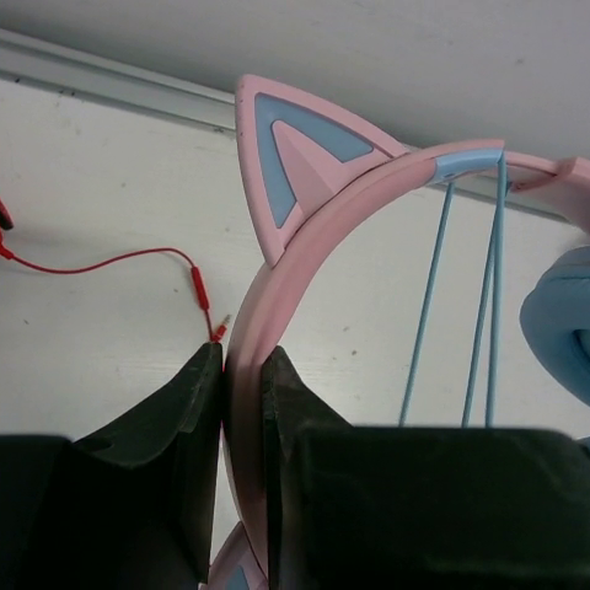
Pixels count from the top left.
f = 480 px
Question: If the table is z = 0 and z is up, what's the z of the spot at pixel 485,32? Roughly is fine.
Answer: roughly 153 millimetres

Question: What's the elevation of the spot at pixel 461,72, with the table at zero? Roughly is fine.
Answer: roughly 102 millimetres

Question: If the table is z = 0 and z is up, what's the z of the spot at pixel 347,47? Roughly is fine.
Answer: roughly 81 millimetres

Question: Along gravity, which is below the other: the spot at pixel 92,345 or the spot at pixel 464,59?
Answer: the spot at pixel 92,345

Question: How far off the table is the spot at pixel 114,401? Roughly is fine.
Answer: roughly 0 millimetres

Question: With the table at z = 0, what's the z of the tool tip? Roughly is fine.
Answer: roughly 302 millimetres

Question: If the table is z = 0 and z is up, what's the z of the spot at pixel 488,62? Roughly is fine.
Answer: roughly 124 millimetres

